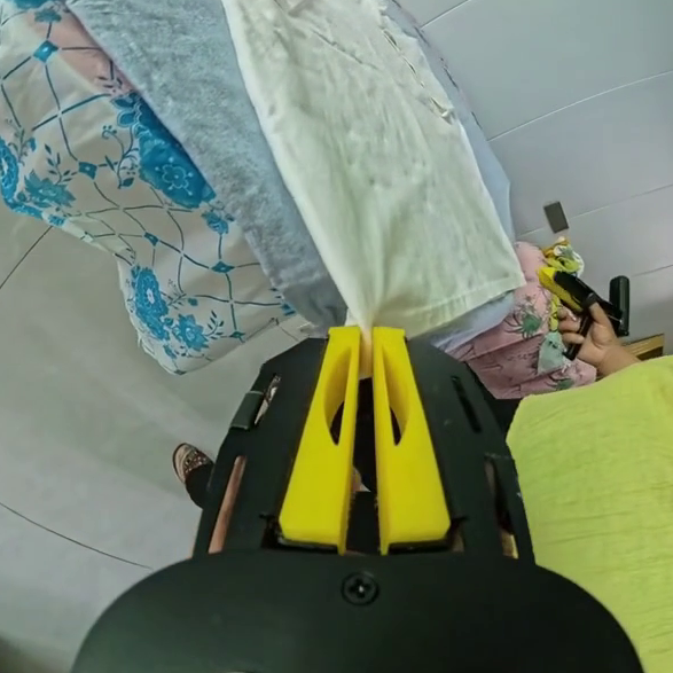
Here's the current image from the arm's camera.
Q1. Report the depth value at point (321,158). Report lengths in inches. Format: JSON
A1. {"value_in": 10}

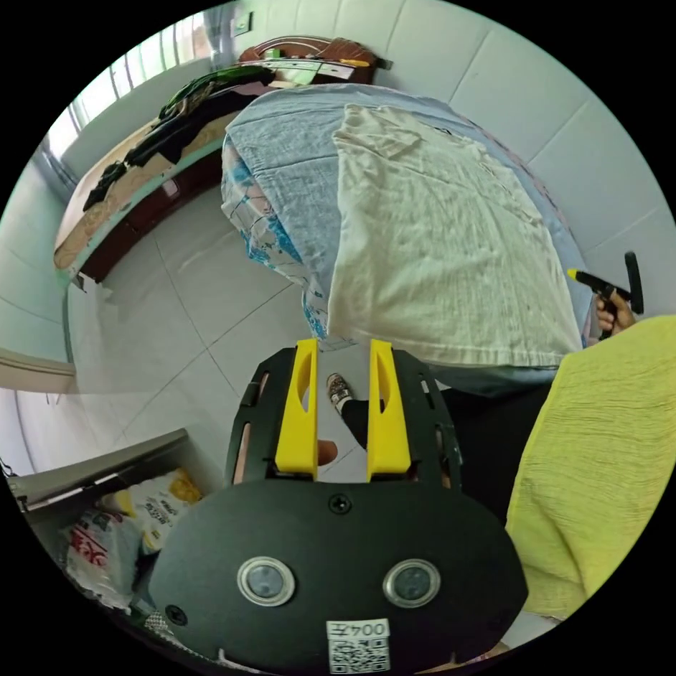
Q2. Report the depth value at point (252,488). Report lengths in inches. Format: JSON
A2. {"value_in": 2}

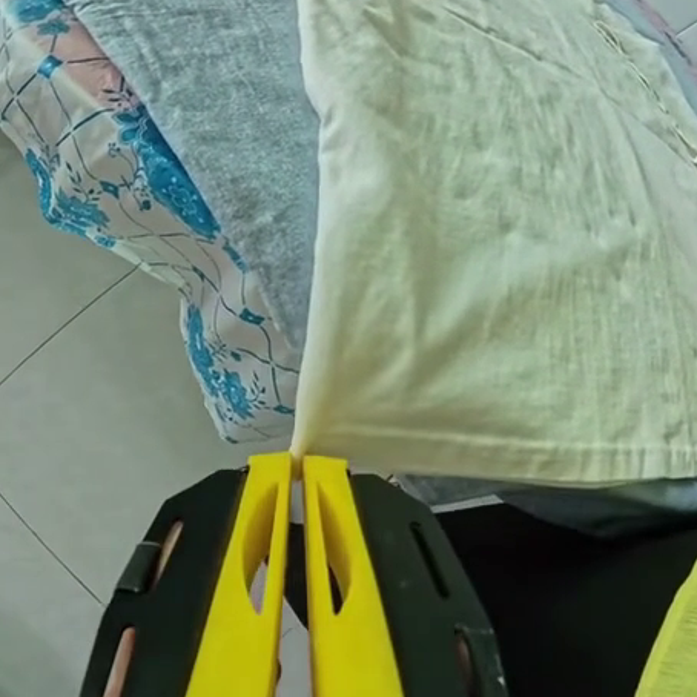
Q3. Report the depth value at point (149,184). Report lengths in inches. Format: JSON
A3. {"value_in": 10}

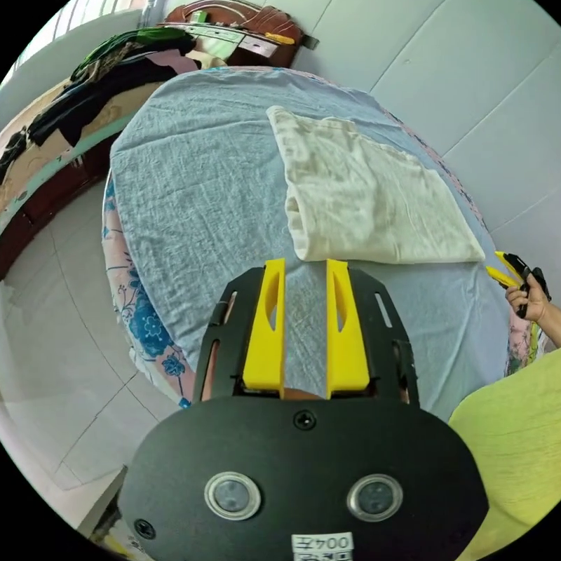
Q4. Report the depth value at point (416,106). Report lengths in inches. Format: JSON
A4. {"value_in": 32}

